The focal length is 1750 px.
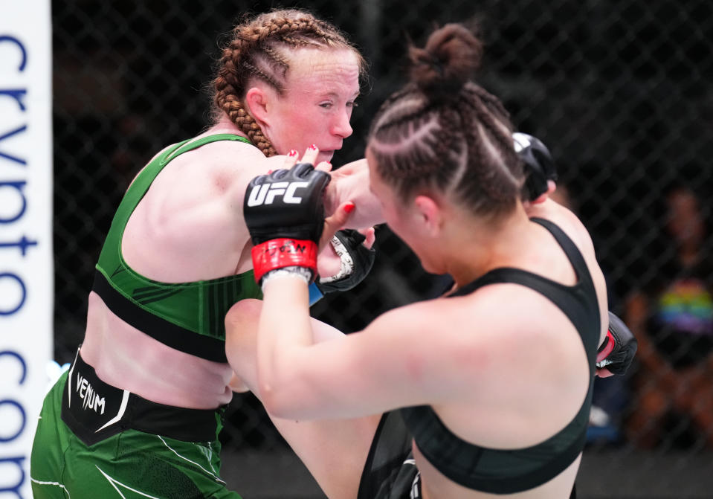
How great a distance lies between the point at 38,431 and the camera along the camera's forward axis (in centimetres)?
325

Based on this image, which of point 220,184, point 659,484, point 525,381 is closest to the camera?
point 525,381

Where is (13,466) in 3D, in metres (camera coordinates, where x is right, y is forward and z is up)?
(-0.83, 4.24, -0.53)

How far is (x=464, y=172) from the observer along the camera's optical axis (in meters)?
2.14

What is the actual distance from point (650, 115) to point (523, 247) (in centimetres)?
415

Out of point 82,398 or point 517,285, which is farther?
point 82,398

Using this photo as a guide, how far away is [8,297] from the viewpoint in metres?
4.28

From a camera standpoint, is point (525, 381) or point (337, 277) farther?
point (337, 277)

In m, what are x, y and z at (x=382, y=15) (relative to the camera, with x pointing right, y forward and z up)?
(0.09, 5.97, 0.80)

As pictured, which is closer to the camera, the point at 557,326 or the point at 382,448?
the point at 557,326

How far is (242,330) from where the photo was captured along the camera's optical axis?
2717 millimetres

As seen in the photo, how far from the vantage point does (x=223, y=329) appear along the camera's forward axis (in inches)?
114

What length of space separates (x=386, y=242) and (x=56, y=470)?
3034 millimetres

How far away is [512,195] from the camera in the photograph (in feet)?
7.31

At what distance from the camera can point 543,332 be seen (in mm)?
2123

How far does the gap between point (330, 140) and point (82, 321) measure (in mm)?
2782

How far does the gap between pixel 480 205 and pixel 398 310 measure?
169mm

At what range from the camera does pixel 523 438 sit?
2.24m

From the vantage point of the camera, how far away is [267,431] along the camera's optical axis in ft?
19.2

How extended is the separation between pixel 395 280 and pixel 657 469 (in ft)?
3.80

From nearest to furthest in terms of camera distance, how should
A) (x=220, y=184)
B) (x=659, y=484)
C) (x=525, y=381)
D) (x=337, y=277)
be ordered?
(x=525, y=381) < (x=220, y=184) < (x=337, y=277) < (x=659, y=484)

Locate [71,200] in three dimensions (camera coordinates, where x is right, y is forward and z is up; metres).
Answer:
(-0.92, 5.67, 0.16)

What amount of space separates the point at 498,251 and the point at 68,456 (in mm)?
1106
